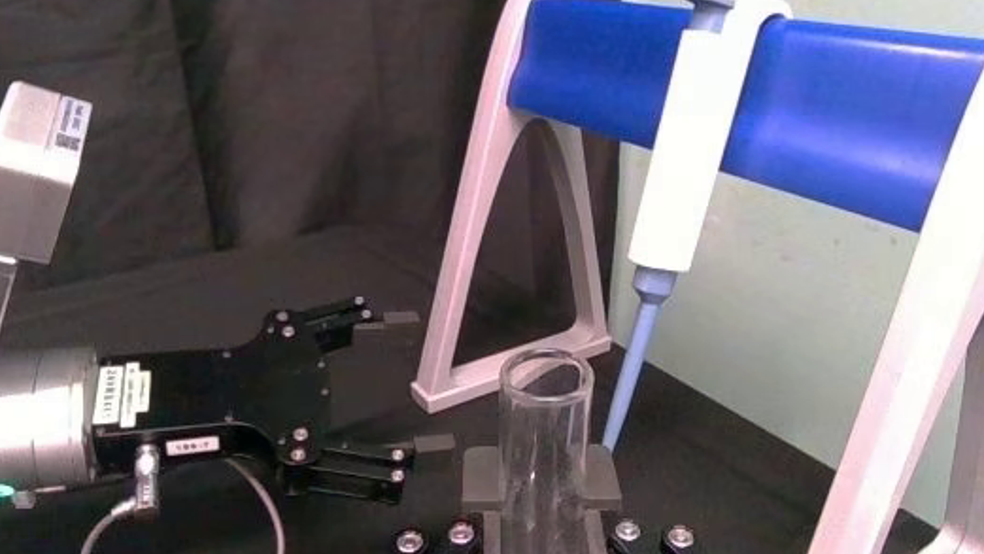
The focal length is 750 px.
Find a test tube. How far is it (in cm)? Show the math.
Location: (554, 519)
Opposite edges: (503, 484), (583, 486)
Span in the image = √((583 - 503)² + (486 - 484)²) = 80 px
True span ≈ 1.5 cm
Distance from the camera = focal length × true span / span in the image = 750 × 1.5 / 80 = 14.1 cm
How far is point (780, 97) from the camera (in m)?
0.309
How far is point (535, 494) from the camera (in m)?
0.139
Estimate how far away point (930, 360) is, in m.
0.250
